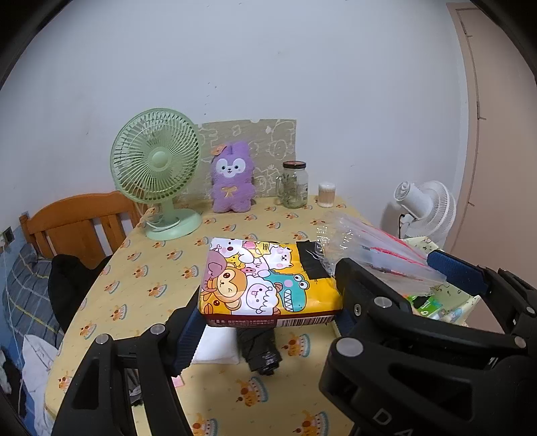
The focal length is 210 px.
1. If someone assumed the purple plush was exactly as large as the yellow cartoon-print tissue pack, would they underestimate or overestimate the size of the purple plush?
Underestimate
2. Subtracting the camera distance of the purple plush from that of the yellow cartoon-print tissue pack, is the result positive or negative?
Negative
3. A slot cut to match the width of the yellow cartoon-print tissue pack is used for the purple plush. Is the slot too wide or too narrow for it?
Too narrow
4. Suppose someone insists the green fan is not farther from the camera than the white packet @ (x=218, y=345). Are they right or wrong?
Wrong
